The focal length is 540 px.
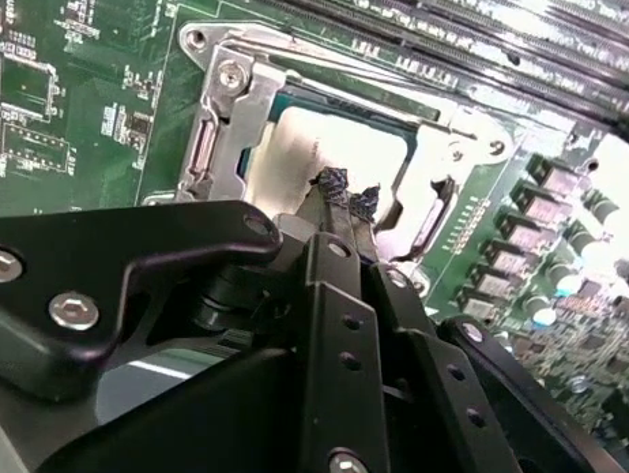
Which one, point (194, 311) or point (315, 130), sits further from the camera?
point (315, 130)

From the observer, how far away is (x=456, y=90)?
6.18 inches

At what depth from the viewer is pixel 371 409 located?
0.243 feet

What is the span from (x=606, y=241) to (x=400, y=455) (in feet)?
0.458

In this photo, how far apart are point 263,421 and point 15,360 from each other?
0.108 feet

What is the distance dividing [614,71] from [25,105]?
0.171m

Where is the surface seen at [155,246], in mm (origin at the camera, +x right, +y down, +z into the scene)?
(-27, 2, 91)

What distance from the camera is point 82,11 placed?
0.146 metres

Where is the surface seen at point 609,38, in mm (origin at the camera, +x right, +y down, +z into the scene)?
(79, -53, 149)

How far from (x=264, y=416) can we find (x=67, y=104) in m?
0.126

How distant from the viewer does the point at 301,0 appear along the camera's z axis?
0.144 metres

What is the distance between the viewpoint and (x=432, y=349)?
9.6 centimetres

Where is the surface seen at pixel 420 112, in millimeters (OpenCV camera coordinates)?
(30, -36, 159)

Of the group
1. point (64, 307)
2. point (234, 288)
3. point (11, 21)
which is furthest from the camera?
point (11, 21)

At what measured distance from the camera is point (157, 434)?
0.064 meters

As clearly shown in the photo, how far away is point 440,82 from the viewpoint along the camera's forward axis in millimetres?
156

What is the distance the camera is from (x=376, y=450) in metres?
0.067

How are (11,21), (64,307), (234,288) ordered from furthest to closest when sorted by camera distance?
(11,21) > (234,288) > (64,307)

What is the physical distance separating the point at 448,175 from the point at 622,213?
0.056 m

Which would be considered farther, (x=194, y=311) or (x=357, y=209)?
(x=357, y=209)

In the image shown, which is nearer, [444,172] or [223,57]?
[223,57]

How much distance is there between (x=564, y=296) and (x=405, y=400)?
130 millimetres

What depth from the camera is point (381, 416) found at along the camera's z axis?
7.4 cm
